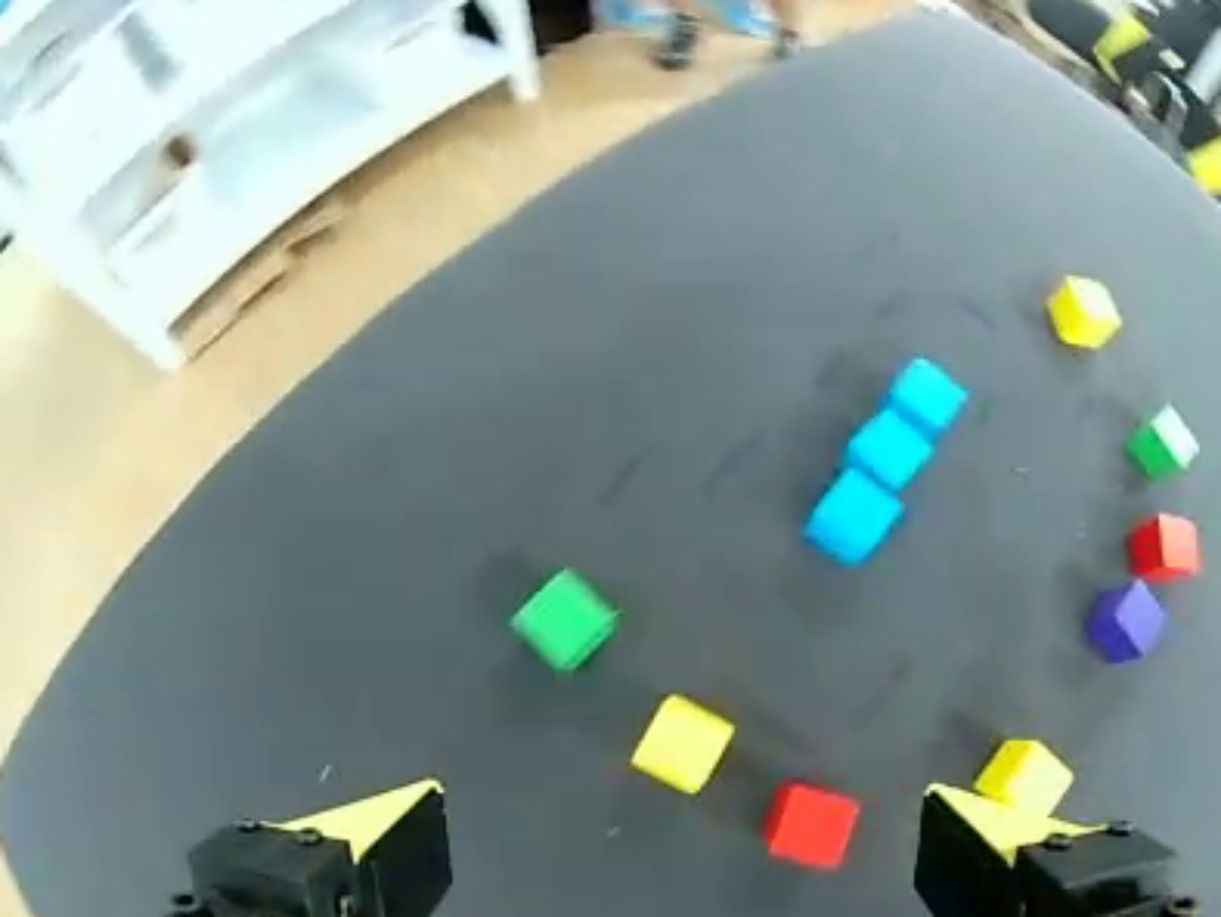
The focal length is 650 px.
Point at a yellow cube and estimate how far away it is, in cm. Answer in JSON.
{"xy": [683, 745], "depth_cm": 26.0}
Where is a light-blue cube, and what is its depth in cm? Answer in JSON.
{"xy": [853, 512], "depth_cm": 28.8}
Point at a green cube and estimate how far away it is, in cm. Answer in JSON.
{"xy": [565, 621], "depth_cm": 27.3}
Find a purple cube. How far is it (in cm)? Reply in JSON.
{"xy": [1129, 621], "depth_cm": 27.6}
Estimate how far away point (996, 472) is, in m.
0.328
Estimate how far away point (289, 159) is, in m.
1.074
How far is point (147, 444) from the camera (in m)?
1.073
